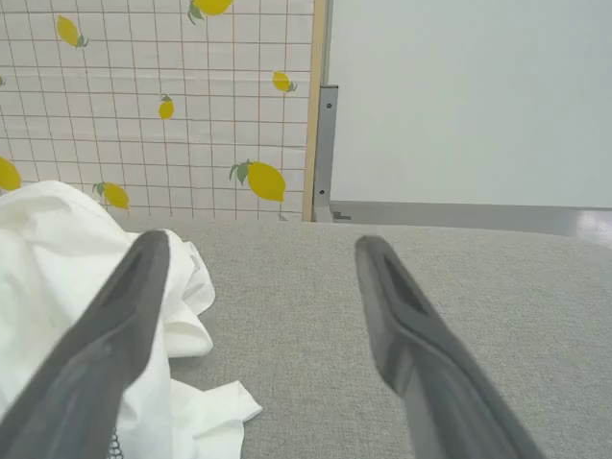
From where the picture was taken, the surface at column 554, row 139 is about 1.12m away.
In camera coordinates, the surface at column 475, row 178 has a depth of 1.16m.
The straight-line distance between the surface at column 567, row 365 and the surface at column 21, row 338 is 0.34m.
